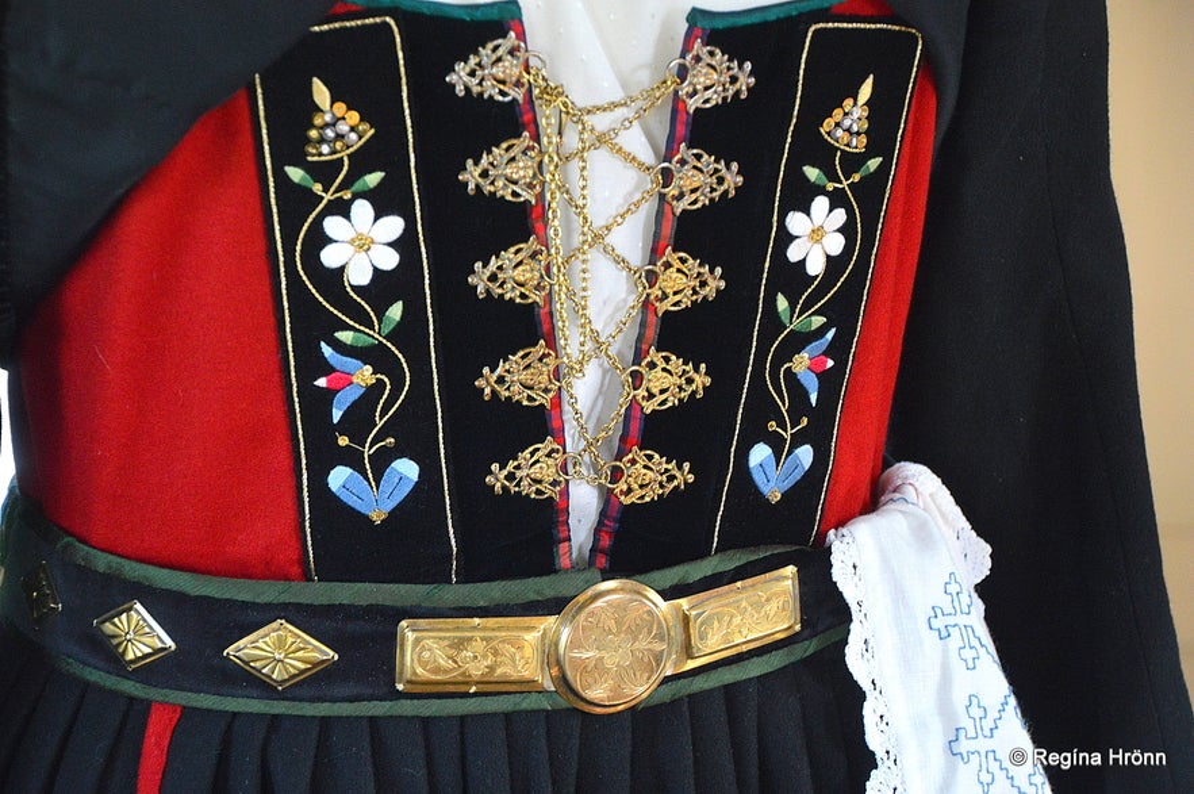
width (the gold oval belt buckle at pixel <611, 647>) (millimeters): 57
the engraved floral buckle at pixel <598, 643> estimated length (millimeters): 162
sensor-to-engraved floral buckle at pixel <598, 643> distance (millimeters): 747
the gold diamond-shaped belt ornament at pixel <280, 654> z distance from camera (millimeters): 720
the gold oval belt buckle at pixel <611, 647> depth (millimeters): 747
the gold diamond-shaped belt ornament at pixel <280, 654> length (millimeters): 44
